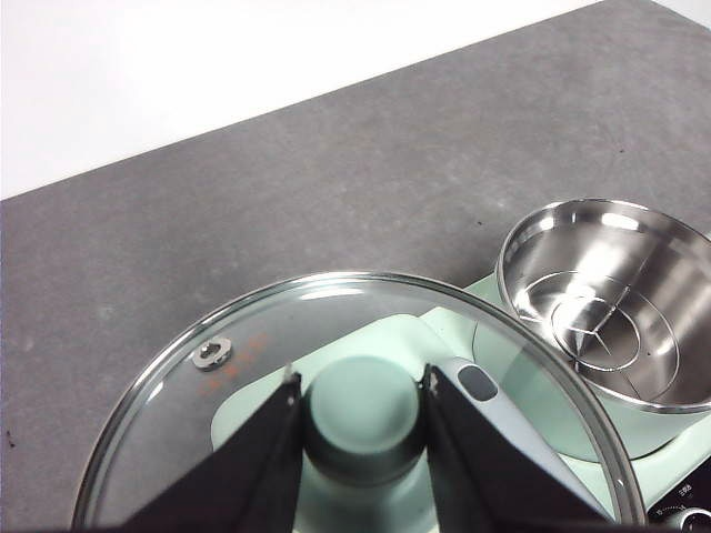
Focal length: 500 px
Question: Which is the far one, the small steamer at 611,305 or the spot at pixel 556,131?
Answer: The spot at pixel 556,131

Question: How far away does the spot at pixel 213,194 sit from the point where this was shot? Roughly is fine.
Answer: Roughly 550 mm

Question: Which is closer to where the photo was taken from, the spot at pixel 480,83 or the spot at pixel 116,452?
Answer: The spot at pixel 116,452

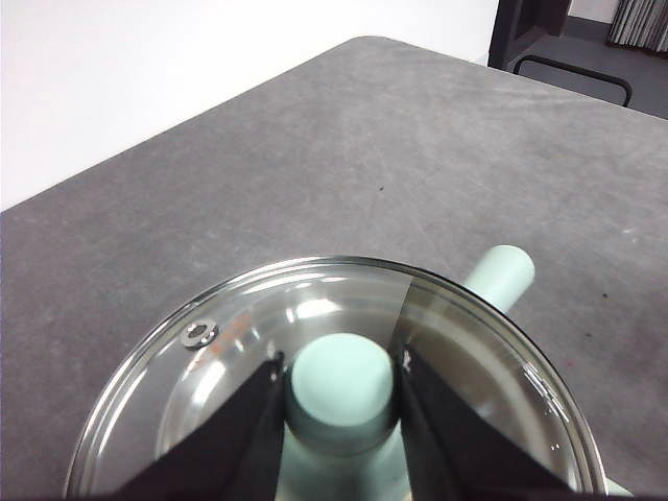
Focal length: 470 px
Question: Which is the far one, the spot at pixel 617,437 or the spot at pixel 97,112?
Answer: The spot at pixel 97,112

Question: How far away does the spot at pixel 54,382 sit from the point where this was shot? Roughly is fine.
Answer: Roughly 355 mm

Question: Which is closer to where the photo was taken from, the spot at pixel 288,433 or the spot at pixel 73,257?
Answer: The spot at pixel 288,433

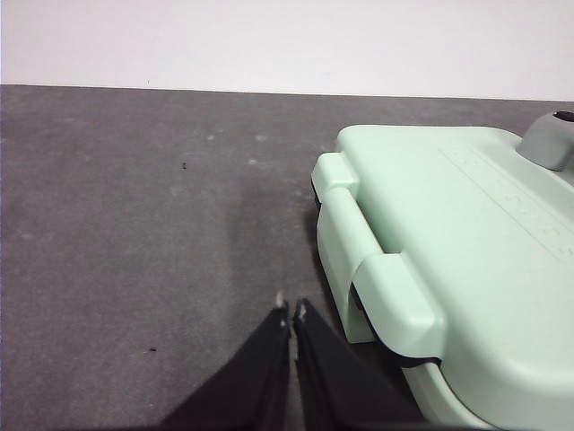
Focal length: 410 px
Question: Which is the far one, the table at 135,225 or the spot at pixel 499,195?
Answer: The table at 135,225

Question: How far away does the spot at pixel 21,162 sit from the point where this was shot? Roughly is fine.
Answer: Roughly 419 mm

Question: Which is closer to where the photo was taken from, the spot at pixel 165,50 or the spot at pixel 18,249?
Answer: The spot at pixel 18,249

